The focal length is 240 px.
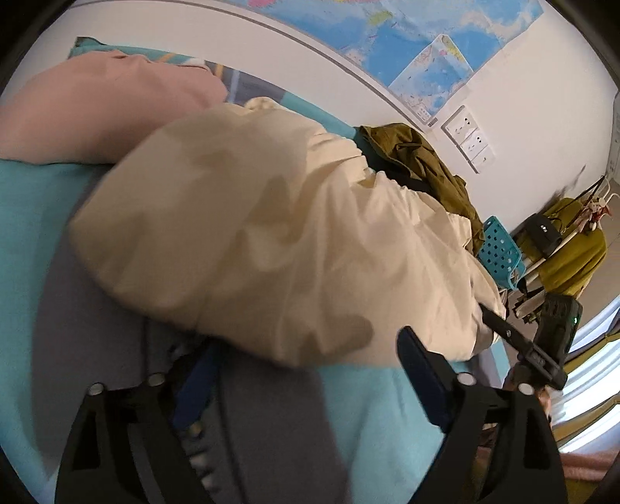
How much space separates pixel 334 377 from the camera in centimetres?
14.2

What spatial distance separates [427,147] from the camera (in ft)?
1.28

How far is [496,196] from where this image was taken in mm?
668

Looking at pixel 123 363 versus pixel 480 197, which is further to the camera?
pixel 480 197

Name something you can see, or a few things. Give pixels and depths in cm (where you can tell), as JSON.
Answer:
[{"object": "pink pillow", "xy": [97, 113]}, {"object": "large cream garment", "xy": [290, 233]}, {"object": "blue perforated basket", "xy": [498, 248], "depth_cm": 74.4}]

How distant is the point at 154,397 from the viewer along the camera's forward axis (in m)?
0.06

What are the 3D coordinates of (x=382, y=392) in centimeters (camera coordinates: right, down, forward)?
(5.4, 9.7, 15.5)

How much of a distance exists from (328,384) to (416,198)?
0.28 metres

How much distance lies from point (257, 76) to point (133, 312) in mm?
396

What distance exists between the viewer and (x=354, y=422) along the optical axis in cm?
12.8

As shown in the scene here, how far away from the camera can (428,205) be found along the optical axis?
1.001 ft

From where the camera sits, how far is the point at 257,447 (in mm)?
90

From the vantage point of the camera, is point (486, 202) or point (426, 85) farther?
point (486, 202)

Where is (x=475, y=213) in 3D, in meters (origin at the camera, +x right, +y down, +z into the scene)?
(0.376, -0.116, 0.441)

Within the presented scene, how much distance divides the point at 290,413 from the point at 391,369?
0.330ft

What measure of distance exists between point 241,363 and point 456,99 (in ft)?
1.99

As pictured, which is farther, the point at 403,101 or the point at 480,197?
the point at 480,197

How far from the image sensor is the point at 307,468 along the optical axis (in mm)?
94
